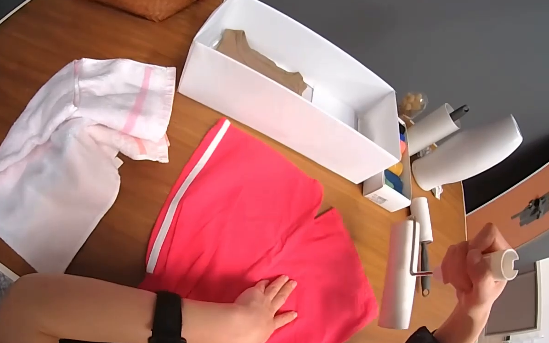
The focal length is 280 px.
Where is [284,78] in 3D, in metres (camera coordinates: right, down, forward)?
(0.021, -0.182, 0.533)

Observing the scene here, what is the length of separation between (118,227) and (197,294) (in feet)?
0.42

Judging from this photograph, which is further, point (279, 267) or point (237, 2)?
point (237, 2)

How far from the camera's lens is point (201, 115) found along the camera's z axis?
42.3 centimetres

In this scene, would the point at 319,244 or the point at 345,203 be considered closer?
the point at 319,244

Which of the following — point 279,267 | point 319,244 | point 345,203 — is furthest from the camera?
point 345,203

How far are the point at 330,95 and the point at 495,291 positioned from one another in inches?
20.01

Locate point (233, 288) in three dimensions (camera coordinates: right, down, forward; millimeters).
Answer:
(-51, 148, 333)

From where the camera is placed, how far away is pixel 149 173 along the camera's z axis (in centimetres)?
34.9

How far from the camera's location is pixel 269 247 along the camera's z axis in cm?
38.1

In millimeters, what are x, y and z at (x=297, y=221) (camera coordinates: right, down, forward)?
(35, 75, 424)

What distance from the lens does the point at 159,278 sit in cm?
29.3

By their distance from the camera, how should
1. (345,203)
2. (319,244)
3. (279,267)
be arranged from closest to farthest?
(279,267)
(319,244)
(345,203)

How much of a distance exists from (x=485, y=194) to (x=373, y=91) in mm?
682

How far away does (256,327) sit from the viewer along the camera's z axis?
24.2 cm

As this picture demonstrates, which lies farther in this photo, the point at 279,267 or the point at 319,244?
the point at 319,244

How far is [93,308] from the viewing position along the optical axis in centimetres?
18.4

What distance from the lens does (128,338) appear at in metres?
0.18

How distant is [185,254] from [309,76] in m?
0.44

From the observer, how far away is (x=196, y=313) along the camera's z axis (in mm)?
221

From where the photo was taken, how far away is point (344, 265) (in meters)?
0.44

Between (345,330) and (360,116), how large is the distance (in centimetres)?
44.9

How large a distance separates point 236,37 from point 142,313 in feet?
1.63
